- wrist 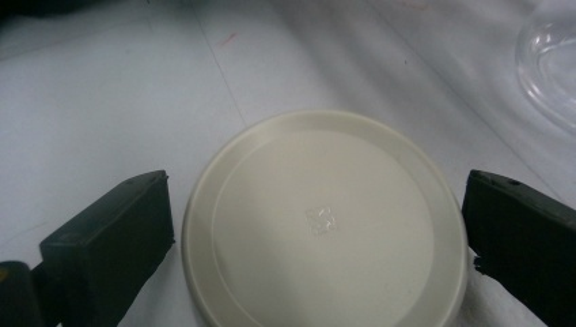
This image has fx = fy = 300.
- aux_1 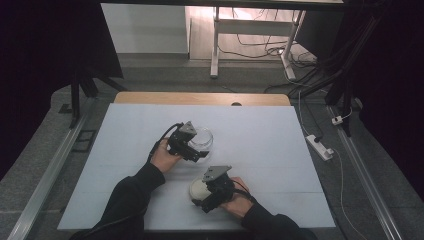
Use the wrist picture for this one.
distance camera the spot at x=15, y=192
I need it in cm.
11.5 centimeters.

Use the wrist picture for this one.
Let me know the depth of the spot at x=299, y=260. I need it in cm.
7.7 centimeters.

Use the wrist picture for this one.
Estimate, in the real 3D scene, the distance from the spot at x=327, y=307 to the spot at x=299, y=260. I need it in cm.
1.7 centimeters.

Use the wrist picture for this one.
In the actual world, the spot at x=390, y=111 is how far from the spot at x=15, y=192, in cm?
15.6 centimeters.

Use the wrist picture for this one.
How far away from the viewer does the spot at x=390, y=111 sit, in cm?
12.8 centimeters.

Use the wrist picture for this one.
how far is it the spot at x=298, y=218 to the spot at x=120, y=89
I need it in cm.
11.3 centimeters.

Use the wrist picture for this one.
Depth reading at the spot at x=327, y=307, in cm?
8.2 centimeters.

